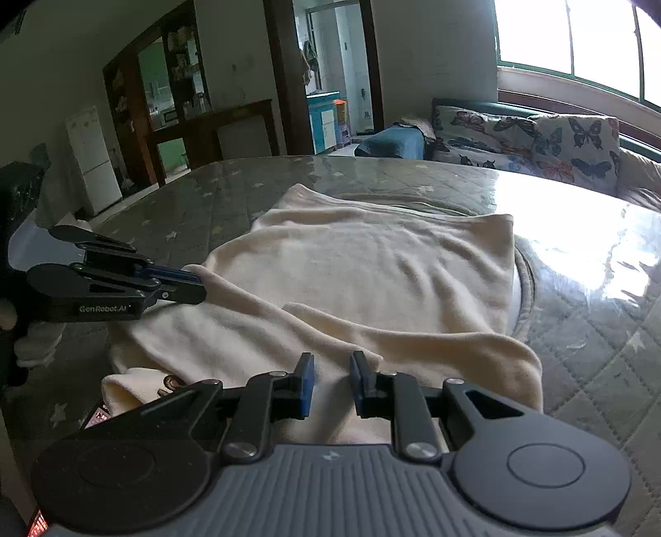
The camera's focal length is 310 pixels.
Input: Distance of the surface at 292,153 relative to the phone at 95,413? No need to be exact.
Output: 264 cm
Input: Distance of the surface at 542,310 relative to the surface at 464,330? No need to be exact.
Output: 9 cm
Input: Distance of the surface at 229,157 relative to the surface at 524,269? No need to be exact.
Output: 300 cm
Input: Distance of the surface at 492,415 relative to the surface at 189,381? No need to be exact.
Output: 16 cm
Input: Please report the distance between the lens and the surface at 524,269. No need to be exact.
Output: 24 cm
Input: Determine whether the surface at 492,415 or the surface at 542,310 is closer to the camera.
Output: the surface at 492,415
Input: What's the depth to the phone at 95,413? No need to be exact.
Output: 16 cm
